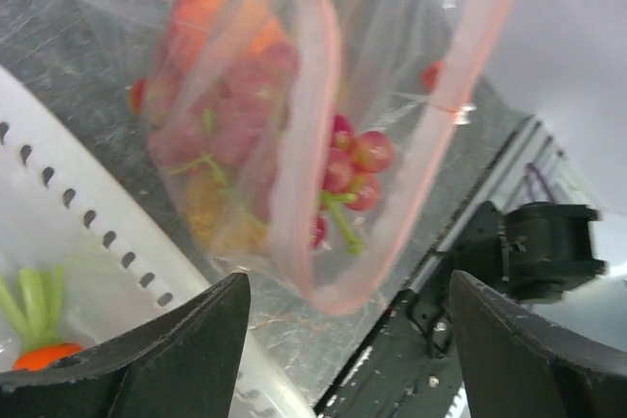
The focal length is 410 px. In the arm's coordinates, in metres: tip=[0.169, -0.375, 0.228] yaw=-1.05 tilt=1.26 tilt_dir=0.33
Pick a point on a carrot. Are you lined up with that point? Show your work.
Carrot: at (32, 319)
Spot straight below the gripper: (215, 330)
Gap right in the picture ≈ -0.113 m
Gap up in the picture ≈ -0.001 m
Picture right, in the arm's axes = (cos(yaw), sin(yaw)) = (cos(-1.05), sin(-1.05)) = (0.498, -0.867)
Picture up, in the arm's axes = (-sin(yaw), cos(yaw)) = (0.867, 0.498)
Move = gap right × picture right + gap up × picture up = -0.113 × (0.498, -0.867) + (-0.001) × (0.867, 0.498) = (-0.057, 0.097) m
New position = tip + move = (0.169, -0.375) + (-0.057, 0.097) = (0.112, -0.278) m
Distance to move = √((-0.057)² + 0.097²) = 0.113 m
Lined up (within 0.02 m)? 0.113 ≥ 0.02, so no
